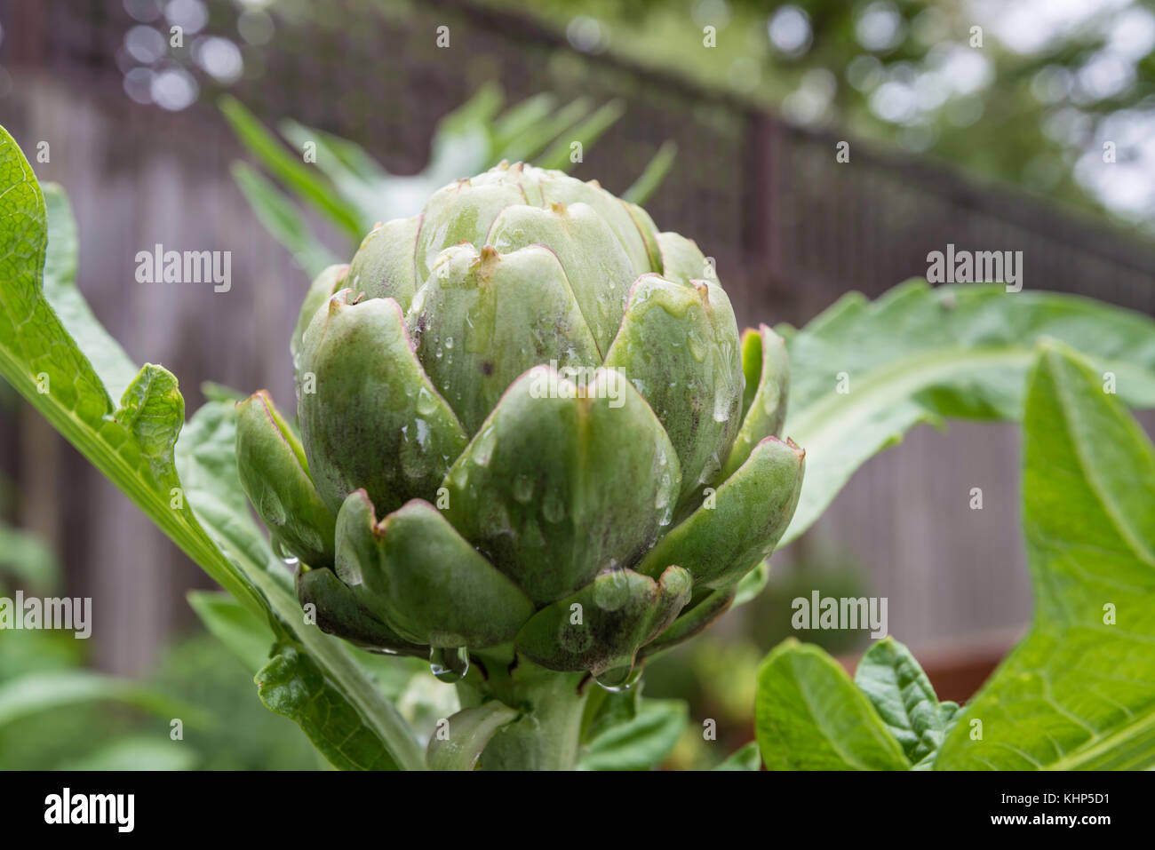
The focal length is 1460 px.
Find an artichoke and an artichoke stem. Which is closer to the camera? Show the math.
Artichoke: pixel (523, 440), depth ≈ 22.2 cm
Artichoke stem: pixel (537, 718), depth ≈ 25.5 cm
Comparison: 22.2 < 25.5
Closer: artichoke
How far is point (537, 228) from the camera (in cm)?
23.6
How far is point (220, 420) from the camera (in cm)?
30.6
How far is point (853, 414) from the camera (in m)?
0.339
